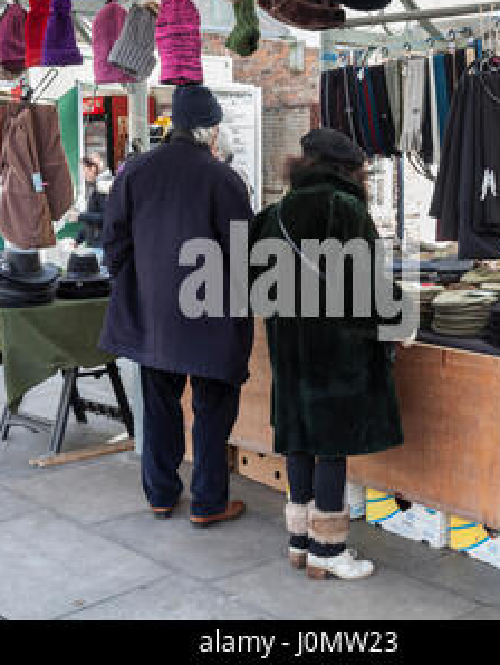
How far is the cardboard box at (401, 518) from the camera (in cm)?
403.5
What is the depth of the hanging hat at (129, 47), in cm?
459.4
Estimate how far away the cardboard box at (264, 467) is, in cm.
468.8
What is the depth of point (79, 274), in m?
5.191
